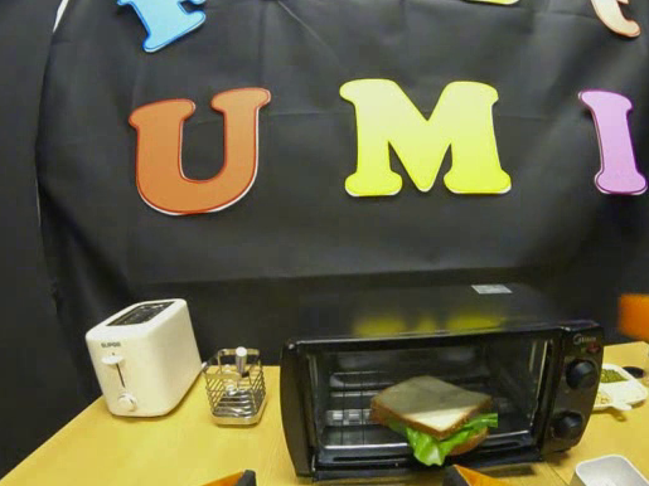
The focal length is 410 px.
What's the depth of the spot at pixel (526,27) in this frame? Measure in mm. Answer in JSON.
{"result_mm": 794}
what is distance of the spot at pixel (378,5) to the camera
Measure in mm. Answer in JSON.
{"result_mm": 806}
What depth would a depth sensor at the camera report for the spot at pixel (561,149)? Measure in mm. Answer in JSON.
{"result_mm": 767}
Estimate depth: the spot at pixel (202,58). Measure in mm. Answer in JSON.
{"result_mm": 823}
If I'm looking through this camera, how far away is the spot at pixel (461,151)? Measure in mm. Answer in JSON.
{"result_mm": 808}
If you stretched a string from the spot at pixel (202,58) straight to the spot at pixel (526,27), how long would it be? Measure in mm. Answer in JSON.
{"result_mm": 784}
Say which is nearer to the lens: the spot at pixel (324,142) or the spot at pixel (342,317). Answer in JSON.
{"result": "spot at pixel (342,317)"}
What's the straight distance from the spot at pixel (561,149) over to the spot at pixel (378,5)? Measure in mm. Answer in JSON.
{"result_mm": 568}
